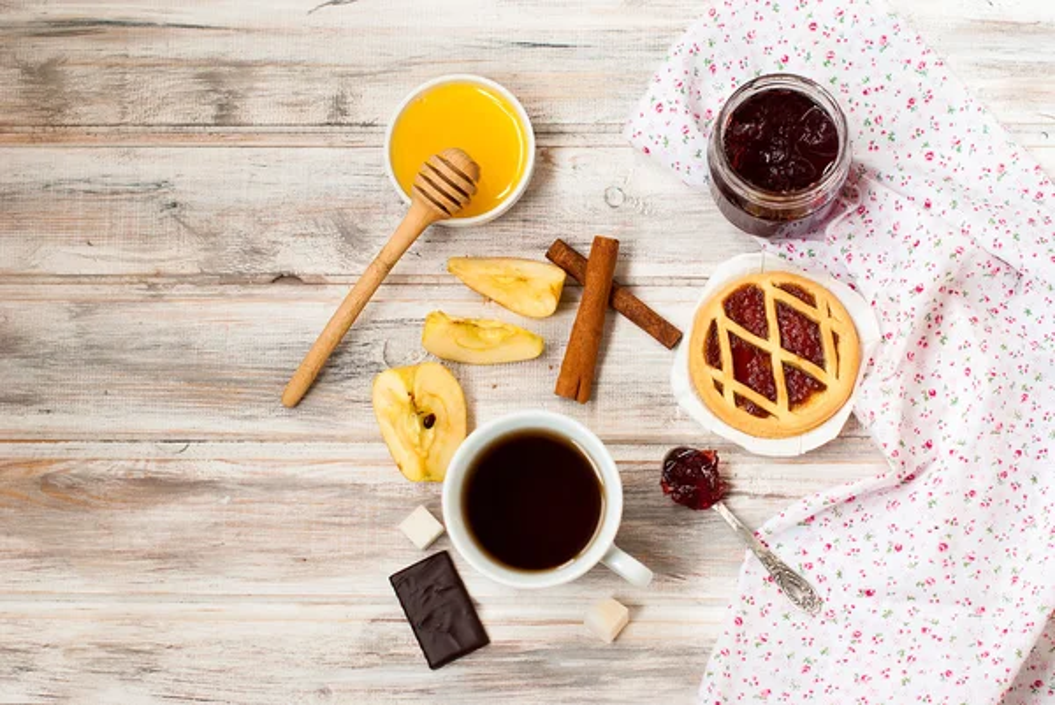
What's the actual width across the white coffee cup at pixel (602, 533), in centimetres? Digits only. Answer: 9.2
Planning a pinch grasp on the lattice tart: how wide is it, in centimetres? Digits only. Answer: 9.1
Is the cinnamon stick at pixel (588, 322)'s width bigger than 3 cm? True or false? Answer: false
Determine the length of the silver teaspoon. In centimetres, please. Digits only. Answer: 11.9
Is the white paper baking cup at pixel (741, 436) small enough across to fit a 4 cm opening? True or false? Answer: false
